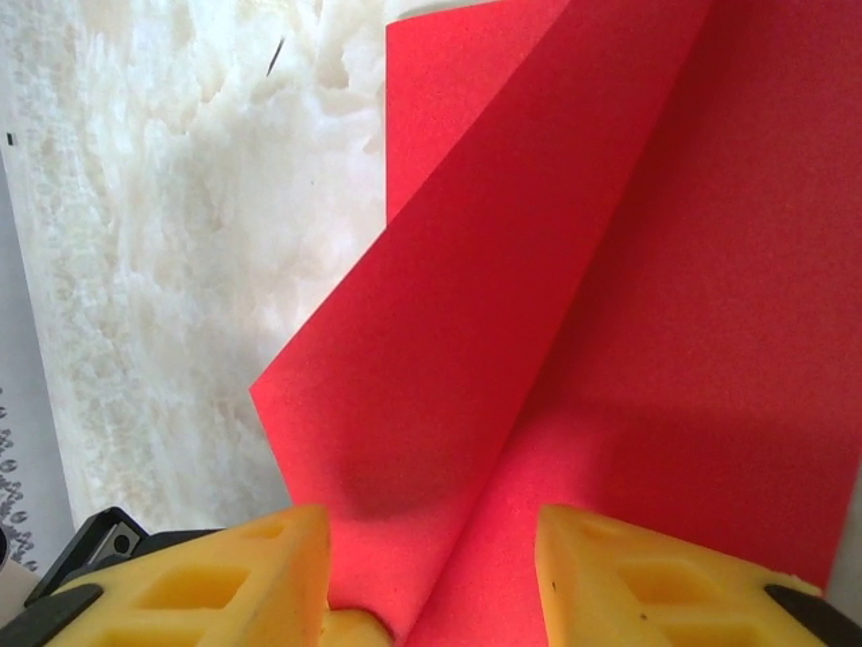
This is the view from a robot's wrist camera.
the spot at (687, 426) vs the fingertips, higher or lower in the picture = higher
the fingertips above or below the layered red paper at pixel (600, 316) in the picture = below
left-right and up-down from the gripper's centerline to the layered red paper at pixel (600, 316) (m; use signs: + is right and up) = [0.029, 0.035]
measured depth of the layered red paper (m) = 0.092
